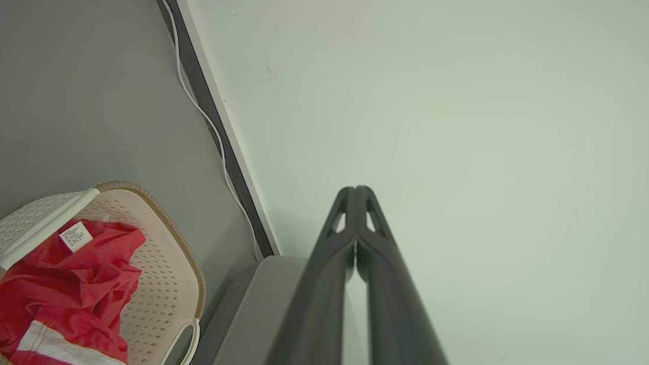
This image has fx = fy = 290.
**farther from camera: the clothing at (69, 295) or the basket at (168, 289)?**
the basket

